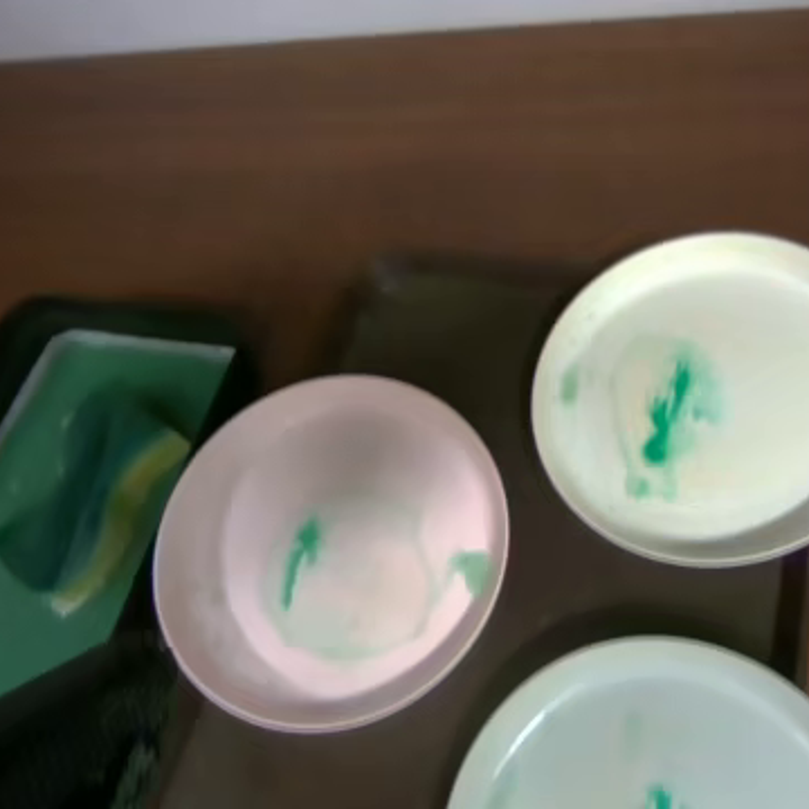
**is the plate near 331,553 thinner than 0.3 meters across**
Yes.

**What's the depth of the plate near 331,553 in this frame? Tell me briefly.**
Measured from the camera, the plate near 331,553 is 0.399 meters away.

